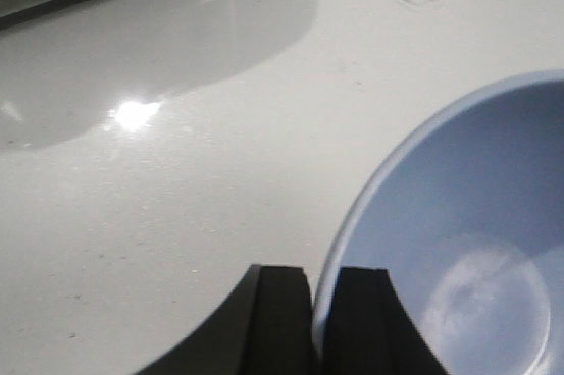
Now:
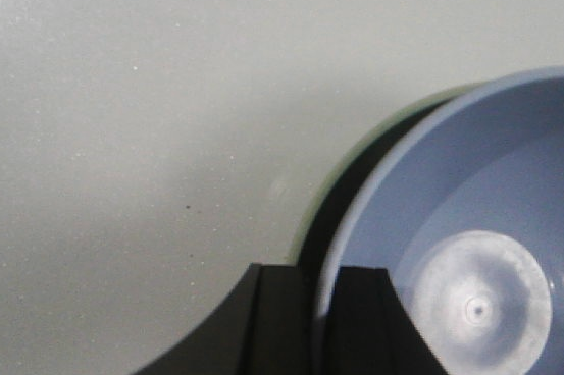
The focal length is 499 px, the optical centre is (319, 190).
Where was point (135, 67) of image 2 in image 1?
hidden
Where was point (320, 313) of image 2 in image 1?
moved
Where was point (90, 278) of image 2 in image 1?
hidden
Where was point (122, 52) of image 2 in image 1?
hidden
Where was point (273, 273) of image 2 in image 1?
on the gripper
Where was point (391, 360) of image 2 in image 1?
on the gripper
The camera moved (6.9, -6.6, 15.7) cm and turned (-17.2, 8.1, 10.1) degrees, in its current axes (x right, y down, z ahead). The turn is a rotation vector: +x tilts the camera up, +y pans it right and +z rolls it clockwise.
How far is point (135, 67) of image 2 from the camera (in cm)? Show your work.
Same point in image 1: hidden, so can't triangulate
Depth ≈ 17.7 cm
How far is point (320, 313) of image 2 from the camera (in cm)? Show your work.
Same point in image 1: it moved, so can't triangulate
Depth ≈ 10.2 cm
